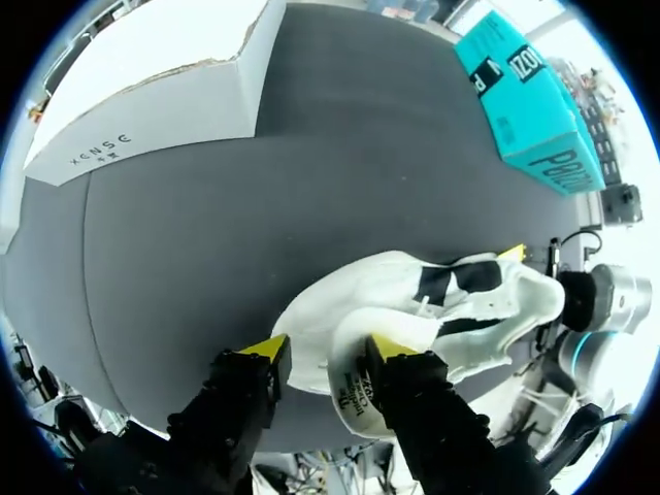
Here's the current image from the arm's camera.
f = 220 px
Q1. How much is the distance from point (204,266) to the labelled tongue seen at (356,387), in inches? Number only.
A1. 6.2

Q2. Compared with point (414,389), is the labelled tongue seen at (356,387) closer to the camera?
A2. no

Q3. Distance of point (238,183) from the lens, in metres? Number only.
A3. 0.177

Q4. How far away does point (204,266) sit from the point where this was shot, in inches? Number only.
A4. 6.8

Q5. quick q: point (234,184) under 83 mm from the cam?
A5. no

